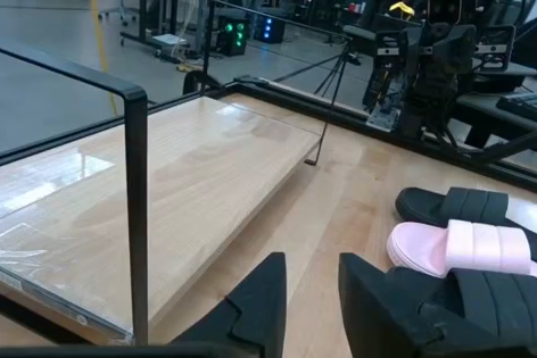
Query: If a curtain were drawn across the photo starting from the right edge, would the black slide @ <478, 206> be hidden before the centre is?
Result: yes
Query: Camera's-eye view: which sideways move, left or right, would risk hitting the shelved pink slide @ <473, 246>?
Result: right
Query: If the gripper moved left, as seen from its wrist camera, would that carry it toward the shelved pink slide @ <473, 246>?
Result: no
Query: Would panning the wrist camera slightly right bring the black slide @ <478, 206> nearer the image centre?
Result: yes
